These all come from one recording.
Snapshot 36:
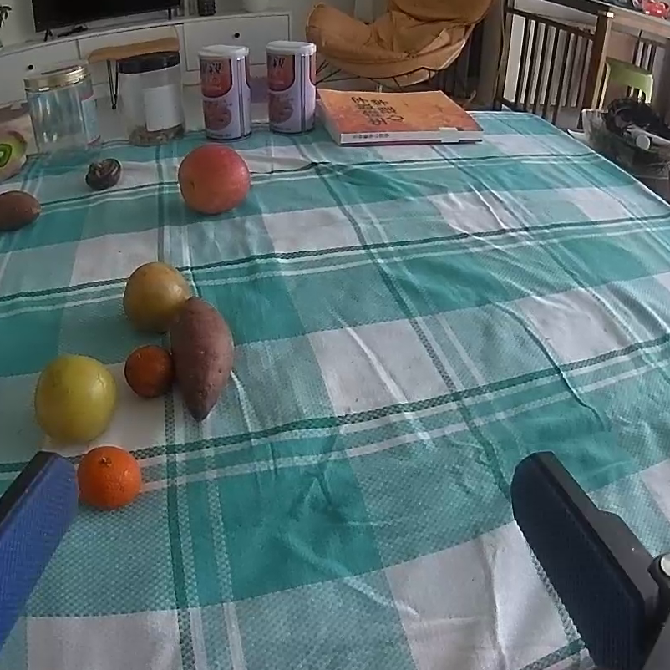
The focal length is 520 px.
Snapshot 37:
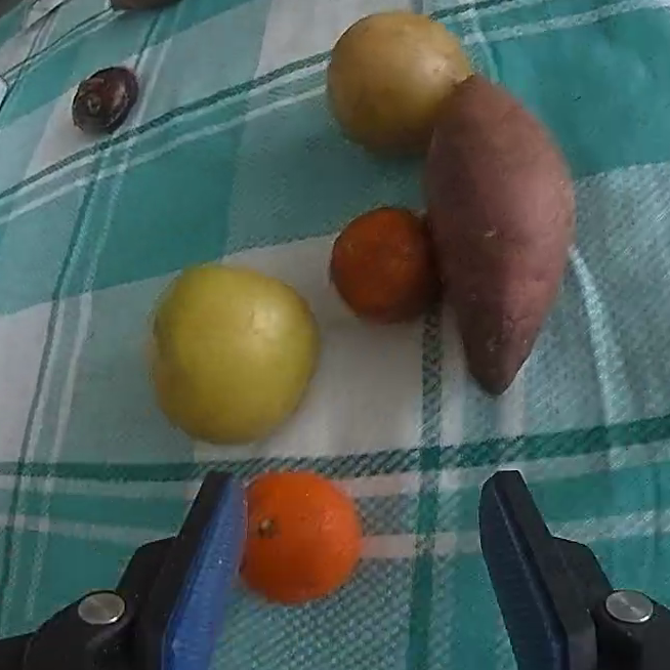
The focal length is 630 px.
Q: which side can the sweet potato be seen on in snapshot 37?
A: right
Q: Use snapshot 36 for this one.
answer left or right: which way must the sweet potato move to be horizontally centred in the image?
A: right
